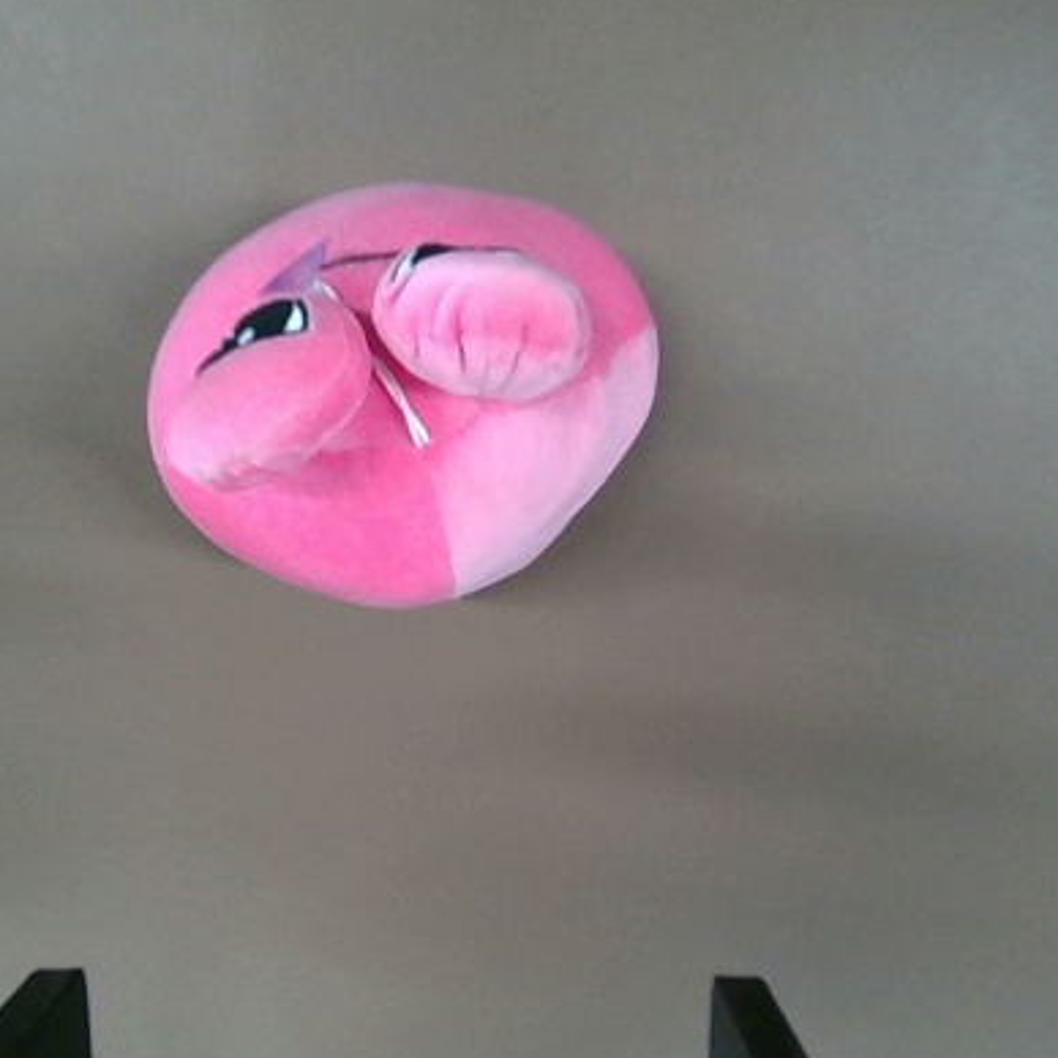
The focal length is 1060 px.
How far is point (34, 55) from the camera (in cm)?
40.5
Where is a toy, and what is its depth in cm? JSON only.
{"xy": [404, 380], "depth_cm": 29.7}
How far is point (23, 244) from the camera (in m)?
0.43
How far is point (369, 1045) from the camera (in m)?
0.57
